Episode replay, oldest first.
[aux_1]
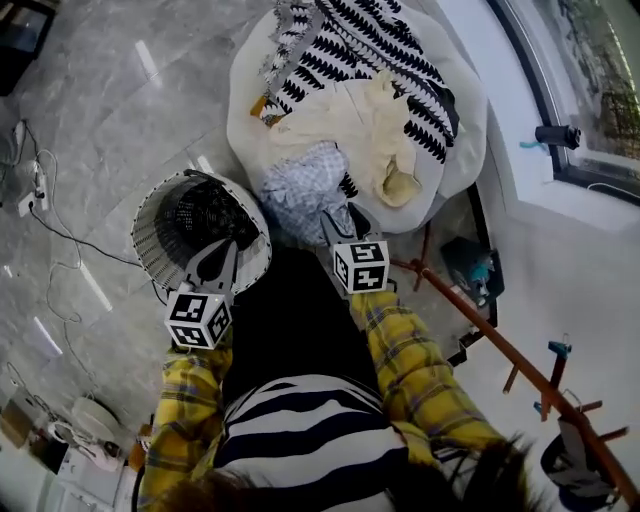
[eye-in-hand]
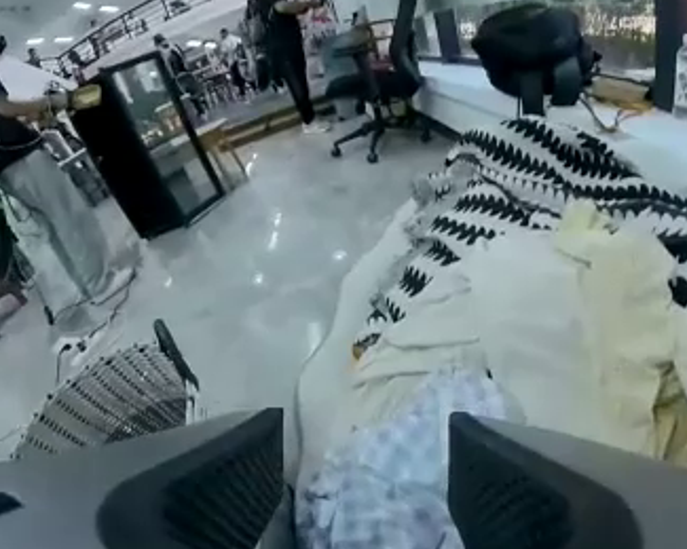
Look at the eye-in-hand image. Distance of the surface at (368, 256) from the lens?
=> Approximately 72.1 cm.
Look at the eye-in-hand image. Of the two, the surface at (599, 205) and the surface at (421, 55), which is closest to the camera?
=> The surface at (599, 205).
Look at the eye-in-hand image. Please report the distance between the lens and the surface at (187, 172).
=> Approximately 188.7 cm.
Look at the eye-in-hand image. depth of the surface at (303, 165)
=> Approximately 213.5 cm.
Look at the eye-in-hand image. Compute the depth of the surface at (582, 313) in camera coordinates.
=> Approximately 24.8 cm.
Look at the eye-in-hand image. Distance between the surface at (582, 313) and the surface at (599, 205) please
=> Approximately 21.2 cm.
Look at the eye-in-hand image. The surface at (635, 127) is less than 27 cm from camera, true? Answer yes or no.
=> No.
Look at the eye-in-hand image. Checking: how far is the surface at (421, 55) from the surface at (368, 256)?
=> Approximately 232.2 cm.
